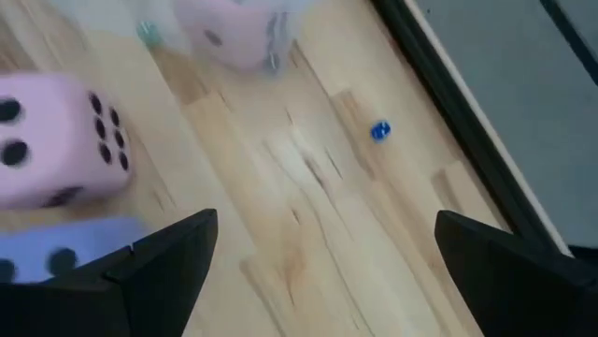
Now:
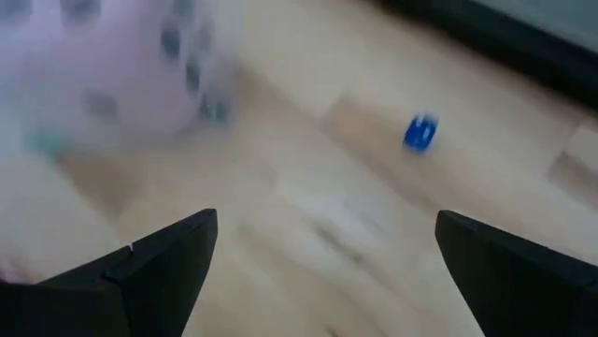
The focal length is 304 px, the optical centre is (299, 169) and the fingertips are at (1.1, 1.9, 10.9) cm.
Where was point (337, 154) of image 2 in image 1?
[333, 124]
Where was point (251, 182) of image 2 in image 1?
[278, 119]
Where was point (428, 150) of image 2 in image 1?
[380, 142]
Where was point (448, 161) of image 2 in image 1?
[388, 152]
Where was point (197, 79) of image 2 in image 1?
[273, 37]
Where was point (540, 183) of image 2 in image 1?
[426, 182]
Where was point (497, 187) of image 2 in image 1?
[405, 175]
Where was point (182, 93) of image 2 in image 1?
[260, 43]
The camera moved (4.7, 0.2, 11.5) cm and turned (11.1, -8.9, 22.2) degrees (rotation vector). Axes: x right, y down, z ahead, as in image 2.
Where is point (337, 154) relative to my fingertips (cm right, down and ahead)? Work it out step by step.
Same point in image 1: (333, 124)
Lens distortion: small
Without the rotation = (333, 124) rotated by (-11.1, 8.9, -22.2) degrees = (371, 163)
Shift in x = 371 - 337 = 34 px
Pixels from centre = 371 - 299 = 72 px
Depth = (focal length * move right - pixels from centre * move ahead) / shift = (304 * 4.7 - 72 * 11.5) / 34 = (1428.8 - 828) / 34 = 600.8 / 34 = 17.7 cm
Right of the camera = (x - centre x) * depth / focal length = (337 - 299) * 17.7 / 304 = 2.2 cm
Down from the camera = (y - centre y) * depth / focal length = (154 - 169) * 17.7 / 304 = -0.9 cm
From the fingertips = (right, down, depth) - fingertips = (2.2, -0.9, 17.7) - (1.1, 1.9, 10.9) = (1.1, -2.8, 6.8) cm
Between the fingers? no
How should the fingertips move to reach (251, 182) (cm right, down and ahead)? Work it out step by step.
Same point in image 1: (278, 119)
Lens distortion: small
Without the rotation = (278, 119) rotated by (-11.1, 8.9, -22.2) degrees = (318, 179)
Shift in x = 318 - 251 = 67 px
Pixels from centre = 318 - 299 = 19 px
Depth = (focal length * move right - pixels from centre * move ahead) / shift = (304 * 4.7 - 19 * 11.5) / 67 = (1428.8 - 218.5) / 67 = 1210.3 / 67 = 18.1 cm
Right of the camera = (x - centre x) * depth / focal length = (251 - 299) * 18.1 / 304 = -2.9 cm
Down from the camera = (y - centre y) * depth / focal length = (182 - 169) * 18.1 / 304 = 0.8 cm
From the fingertips = (right, down, depth) - fingertips = (-2.9, 0.8, 18.1) - (1.1, 1.9, 10.9) = (-4.0, -1.1, 7.2) cm
Between the fingers? no
